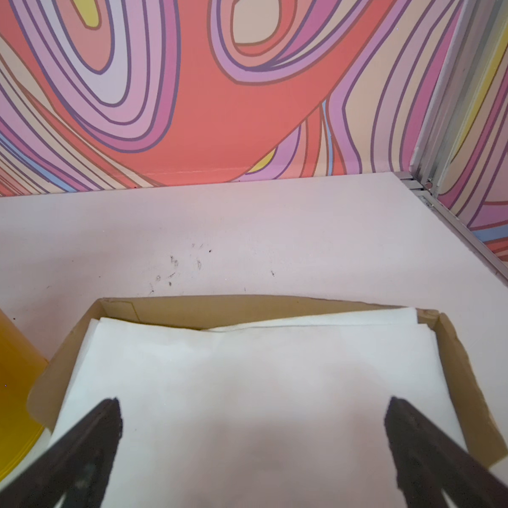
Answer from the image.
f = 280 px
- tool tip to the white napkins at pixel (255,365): 6.6 centimetres.
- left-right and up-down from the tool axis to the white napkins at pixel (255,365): 0.1 centimetres to the right and 3.7 centimetres down.
